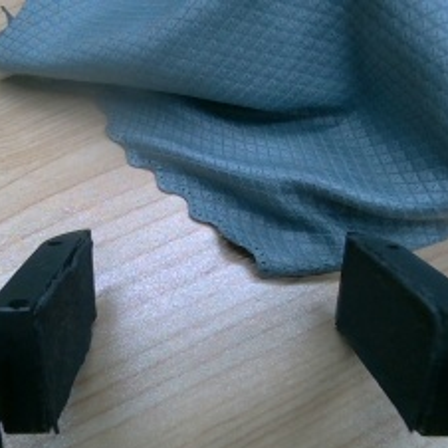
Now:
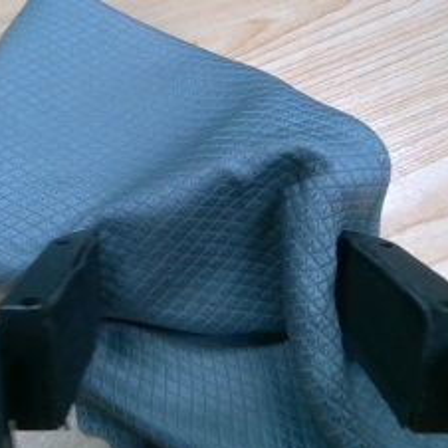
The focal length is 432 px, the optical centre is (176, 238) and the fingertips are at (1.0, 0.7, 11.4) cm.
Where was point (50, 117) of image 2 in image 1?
out of view
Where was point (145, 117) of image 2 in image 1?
out of view
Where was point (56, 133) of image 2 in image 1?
out of view
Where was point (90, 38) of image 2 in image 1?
out of view
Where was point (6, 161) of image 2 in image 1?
out of view
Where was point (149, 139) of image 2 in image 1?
out of view
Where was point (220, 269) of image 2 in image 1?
[287, 45]
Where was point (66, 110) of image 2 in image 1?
out of view
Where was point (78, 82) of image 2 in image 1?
out of view
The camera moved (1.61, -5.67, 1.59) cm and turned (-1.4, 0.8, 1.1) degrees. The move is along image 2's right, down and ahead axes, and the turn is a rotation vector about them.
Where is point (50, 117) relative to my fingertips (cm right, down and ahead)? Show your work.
Match in image 1: out of view, so can't triangulate
Depth ≈ 13.4 cm
Right of the camera = (x − centre x) × depth ÷ focal length = (50 − 176) × 13.4 ÷ 432 = -3.9 cm
Down from the camera = (y − centre y) × depth ÷ focal length = (117 − 238) × 13.4 ÷ 432 = -3.8 cm
Offset = (right, down, depth) − fingertips = (-3.9, -3.8, 13.4) − (1.0, 0.7, 11.4) = (-4.9, -4.5, 2.0) cm
If I closed now, would that point be between the fingertips? no
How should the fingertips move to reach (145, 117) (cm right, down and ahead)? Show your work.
Match in image 1: out of view, so can't triangulate
Depth ≈ 13.7 cm
Right of the camera = (x − centre x) × depth ÷ focal length = (145 − 176) × 13.7 ÷ 432 = -1.0 cm
Down from the camera = (y − centre y) × depth ÷ focal length = (117 − 238) × 13.7 ÷ 432 = -3.8 cm
Offset = (right, down, depth) − fingertips = (-1.0, -3.8, 13.7) − (1.0, 0.7, 11.4) = (-2.0, -4.5, 2.3) cm
If I closed now, would that point be between the fingertips? no
